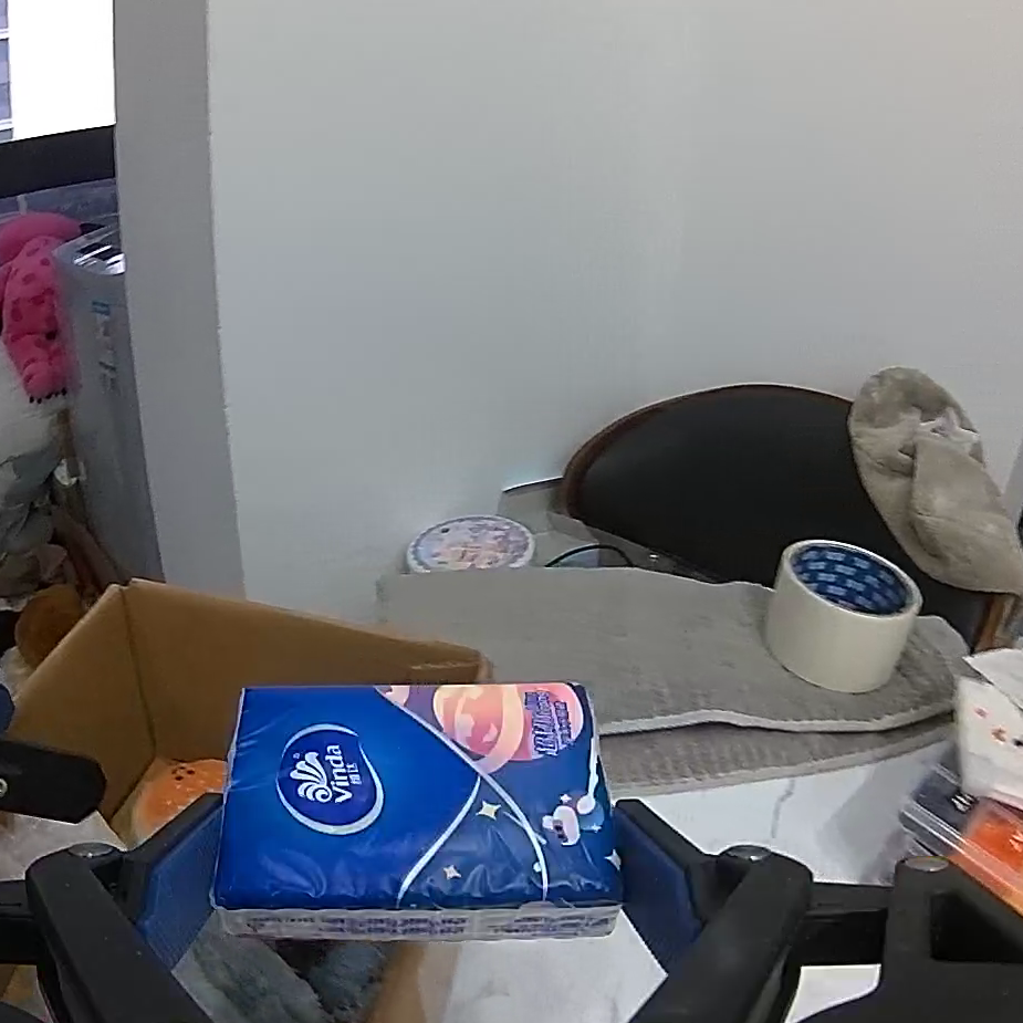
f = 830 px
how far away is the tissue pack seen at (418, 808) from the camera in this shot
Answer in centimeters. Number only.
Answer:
13
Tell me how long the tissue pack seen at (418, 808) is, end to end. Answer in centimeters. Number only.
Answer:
6
